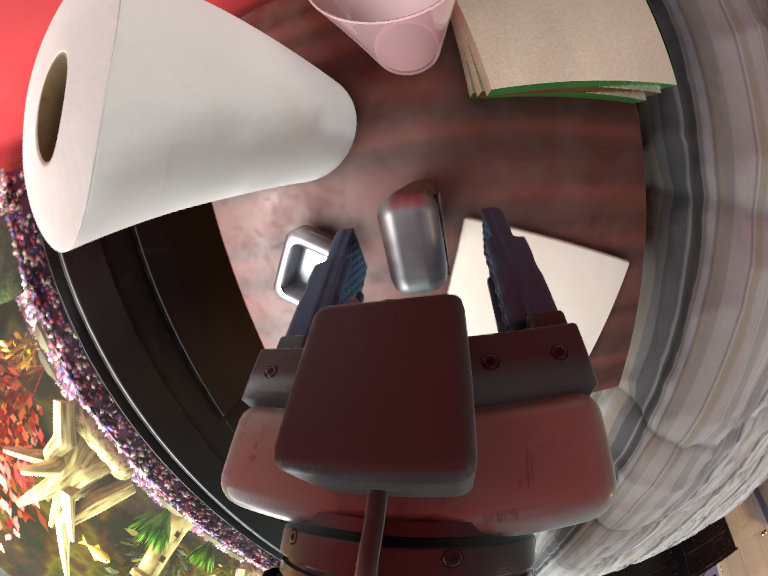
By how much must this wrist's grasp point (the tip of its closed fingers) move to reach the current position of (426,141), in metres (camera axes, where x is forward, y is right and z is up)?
(0.079, 0.018, 0.103)

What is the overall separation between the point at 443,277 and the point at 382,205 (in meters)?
0.040

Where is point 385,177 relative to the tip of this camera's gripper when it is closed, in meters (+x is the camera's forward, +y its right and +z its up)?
(0.098, -0.018, 0.074)

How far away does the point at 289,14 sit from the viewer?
0.194 m

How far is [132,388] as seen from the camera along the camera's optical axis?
31.2cm

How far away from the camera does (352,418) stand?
4.1 cm

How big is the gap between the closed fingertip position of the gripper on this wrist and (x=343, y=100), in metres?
0.141

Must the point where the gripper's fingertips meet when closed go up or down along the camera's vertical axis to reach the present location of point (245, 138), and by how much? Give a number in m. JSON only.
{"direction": "up", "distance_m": 0.038}

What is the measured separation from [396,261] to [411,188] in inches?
1.38

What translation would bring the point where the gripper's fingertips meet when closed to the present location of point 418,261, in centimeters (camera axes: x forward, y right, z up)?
(-3.7, -0.6, -1.6)

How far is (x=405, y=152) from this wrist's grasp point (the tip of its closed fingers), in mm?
128

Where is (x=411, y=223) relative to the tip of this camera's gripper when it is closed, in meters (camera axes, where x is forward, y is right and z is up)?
(-0.042, -0.009, -0.001)

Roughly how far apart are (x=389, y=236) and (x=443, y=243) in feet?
0.078

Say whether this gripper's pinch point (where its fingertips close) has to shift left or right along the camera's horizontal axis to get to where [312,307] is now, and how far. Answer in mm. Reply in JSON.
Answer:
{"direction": "left", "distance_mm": 47}

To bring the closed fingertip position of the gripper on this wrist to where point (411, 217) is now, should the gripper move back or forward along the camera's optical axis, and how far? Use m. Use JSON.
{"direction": "back", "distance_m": 0.043}

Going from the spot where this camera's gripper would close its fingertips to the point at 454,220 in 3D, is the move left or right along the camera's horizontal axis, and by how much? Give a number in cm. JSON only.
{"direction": "right", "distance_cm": 4.5}

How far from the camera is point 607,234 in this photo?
23.1 cm

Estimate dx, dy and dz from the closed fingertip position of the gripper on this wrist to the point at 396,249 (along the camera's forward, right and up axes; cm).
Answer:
(-3.6, -1.5, -1.1)

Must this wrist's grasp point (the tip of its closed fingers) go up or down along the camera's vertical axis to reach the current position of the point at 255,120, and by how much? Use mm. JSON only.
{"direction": "up", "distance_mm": 46}

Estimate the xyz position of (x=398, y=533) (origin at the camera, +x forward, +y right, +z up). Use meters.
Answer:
(0.039, 0.003, -0.043)
